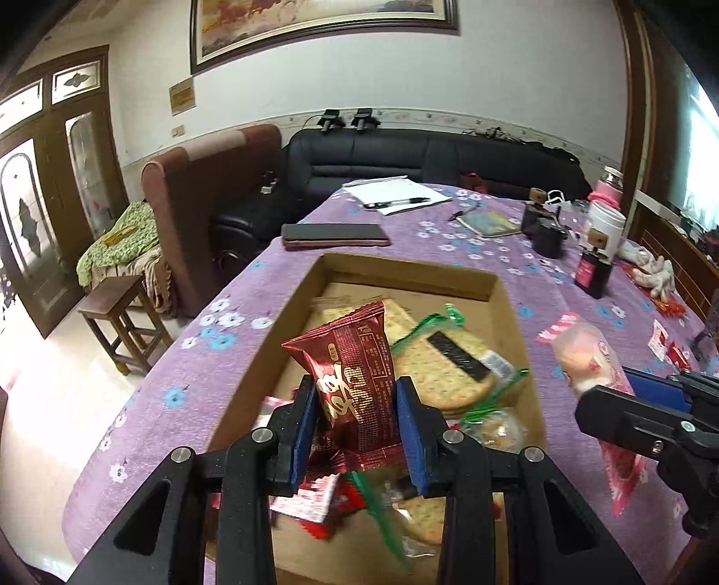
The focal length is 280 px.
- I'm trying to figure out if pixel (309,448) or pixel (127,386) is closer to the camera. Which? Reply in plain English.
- Pixel (309,448), it seems.
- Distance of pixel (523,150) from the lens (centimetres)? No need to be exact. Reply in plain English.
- Around 113 cm.
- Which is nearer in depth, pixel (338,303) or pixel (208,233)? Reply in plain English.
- That's pixel (338,303).
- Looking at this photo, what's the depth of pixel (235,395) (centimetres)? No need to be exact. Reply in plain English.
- Somewhere near 17 cm.
